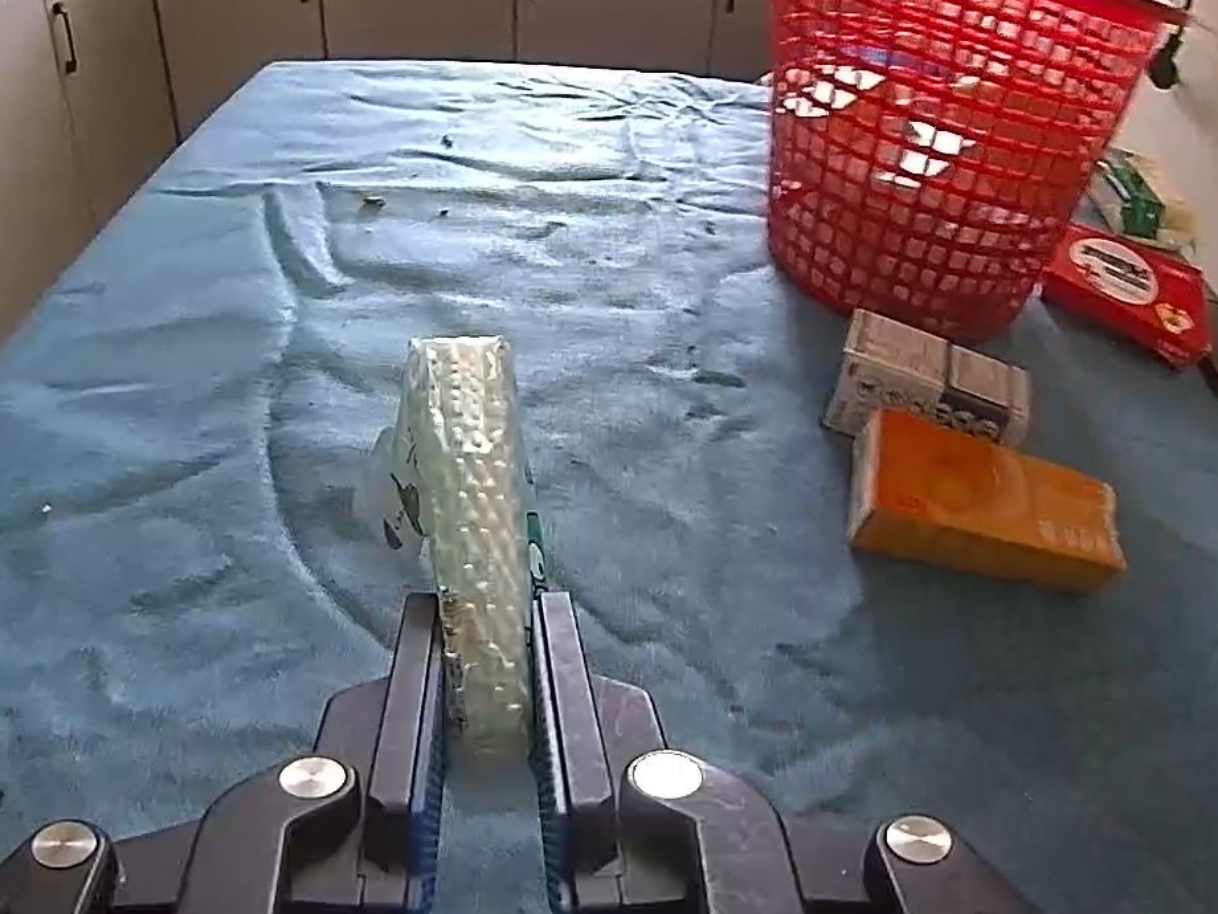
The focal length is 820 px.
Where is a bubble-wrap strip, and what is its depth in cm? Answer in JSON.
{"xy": [462, 382], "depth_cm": 13.3}
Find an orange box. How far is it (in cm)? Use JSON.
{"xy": [940, 496], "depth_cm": 23.4}
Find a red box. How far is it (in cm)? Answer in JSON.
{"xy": [1145, 293], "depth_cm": 33.5}
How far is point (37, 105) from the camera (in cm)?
108.7
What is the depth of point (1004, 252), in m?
0.29
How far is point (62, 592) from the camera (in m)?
0.23
